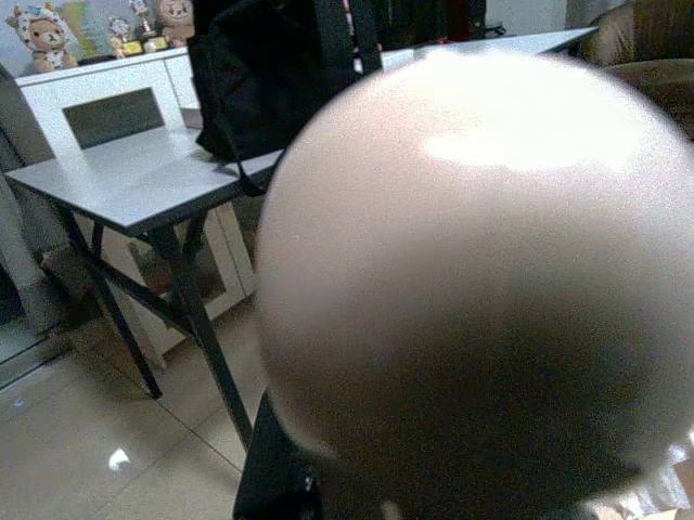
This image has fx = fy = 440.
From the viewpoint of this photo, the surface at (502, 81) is 78 mm away.
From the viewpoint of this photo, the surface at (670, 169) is 96 mm away.
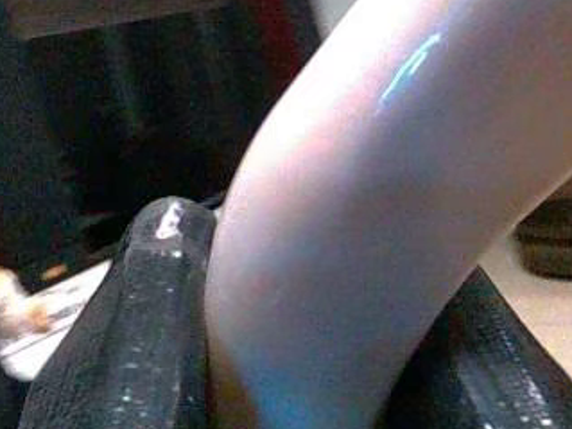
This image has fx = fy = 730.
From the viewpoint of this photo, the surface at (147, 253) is 71 mm away.
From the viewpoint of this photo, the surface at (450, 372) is 63 mm away.
